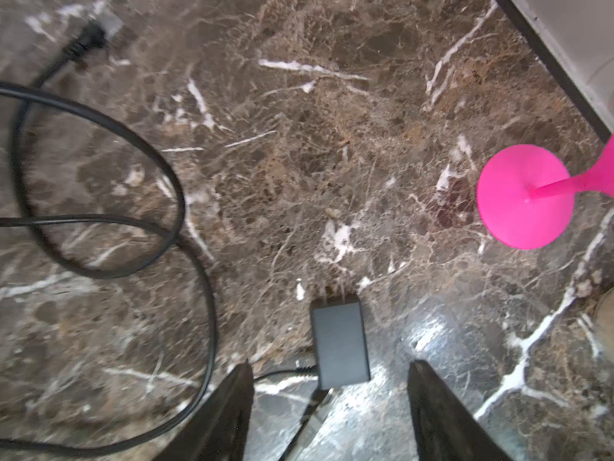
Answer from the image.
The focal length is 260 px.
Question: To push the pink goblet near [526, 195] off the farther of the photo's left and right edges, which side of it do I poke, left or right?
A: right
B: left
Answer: A

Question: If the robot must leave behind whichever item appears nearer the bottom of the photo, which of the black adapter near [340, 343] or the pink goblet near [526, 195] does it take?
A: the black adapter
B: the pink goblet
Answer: B

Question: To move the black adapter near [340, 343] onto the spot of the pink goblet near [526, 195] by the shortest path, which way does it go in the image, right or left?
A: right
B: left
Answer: A

